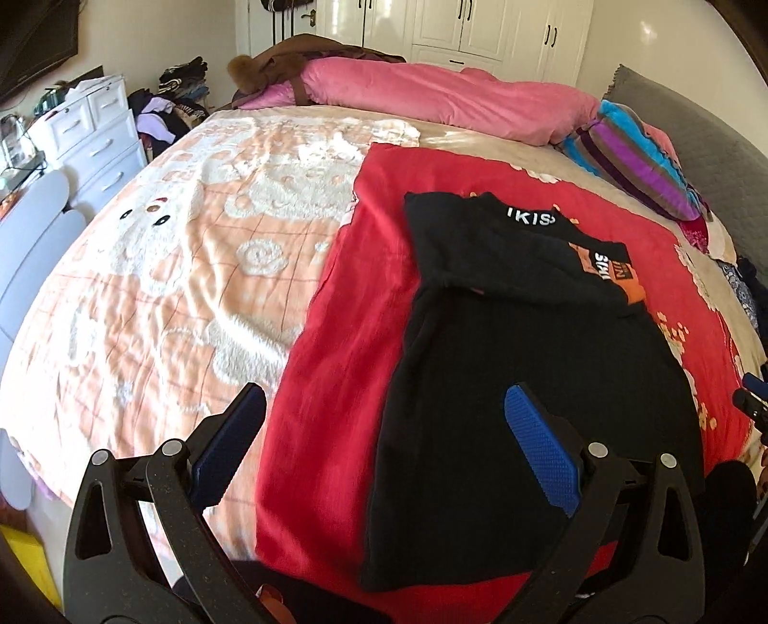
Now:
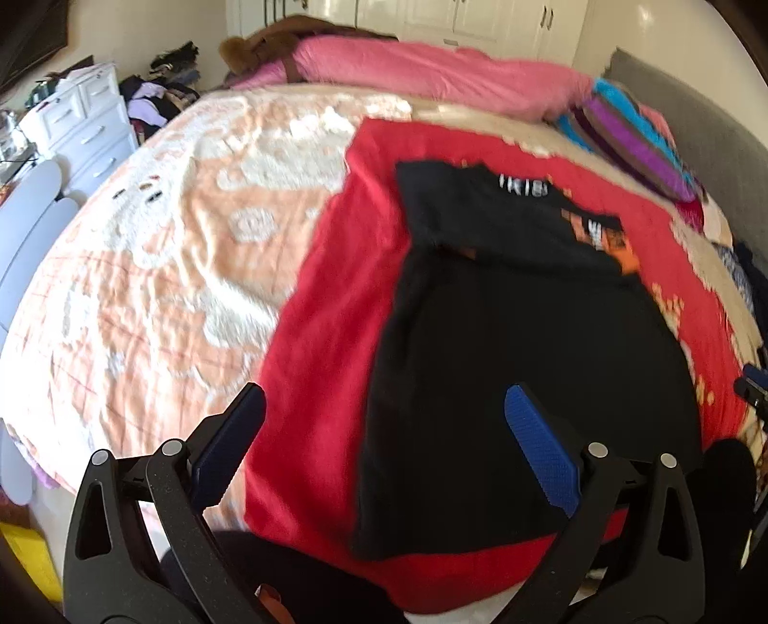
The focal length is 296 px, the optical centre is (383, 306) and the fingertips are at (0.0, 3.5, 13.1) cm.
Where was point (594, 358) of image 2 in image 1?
[598, 392]
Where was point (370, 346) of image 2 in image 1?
[380, 391]
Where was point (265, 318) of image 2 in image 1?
[274, 357]
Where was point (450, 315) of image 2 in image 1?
[458, 357]
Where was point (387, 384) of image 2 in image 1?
[396, 429]
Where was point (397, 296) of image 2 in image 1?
[406, 339]
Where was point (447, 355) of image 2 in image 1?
[454, 399]
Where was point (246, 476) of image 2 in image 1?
[256, 511]
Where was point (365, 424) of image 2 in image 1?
[374, 466]
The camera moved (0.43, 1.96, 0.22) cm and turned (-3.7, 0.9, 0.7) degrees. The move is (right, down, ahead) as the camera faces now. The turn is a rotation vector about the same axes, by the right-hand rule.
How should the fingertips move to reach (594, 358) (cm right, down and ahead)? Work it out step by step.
Match in image 1: (598, 392)
Lens distortion: too large to triangulate
Depth by eye ≈ 23.9 cm
Right of the camera ≈ 21.1 cm
Down from the camera ≈ 5.2 cm
Offset = (right, down, depth) − fingertips = (21.1, 5.2, 23.9) − (0.0, 3.5, 13.1) = (21.1, 1.7, 10.8) cm
Between the fingers? no
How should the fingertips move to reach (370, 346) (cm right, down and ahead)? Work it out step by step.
Match in image 1: (380, 391)
Lens distortion: small
With the camera's turn undone = (380, 391) rotated by (3.7, -0.9, -0.7) degrees = (376, 371)
Shift in y = 371 − 346 = 25 px
Pixels from centre = 371 − 306 = 65 px
Depth = (focal length × move down − pixels from centre × move ahead) / shift = (296 × 1.96 − 65 × 0.22) / 25 = (580.16 − 14.3) / 25 = 565.86 / 25 = 22.6 cm
Right of the camera = (x − centre x) × depth / focal length = (370 − 383) × 22.6 / 296 = -1.0 cm
Down from the camera = (y − centre y) × depth / focal length = (346 − 306) × 22.6 / 296 = 3.1 cm
Offset = (right, down, depth) − fingertips = (-1.0, 3.1, 22.6) − (0.0, 3.5, 13.1) = (-1.0, -0.4, 9.5) cm
Between the fingers? no
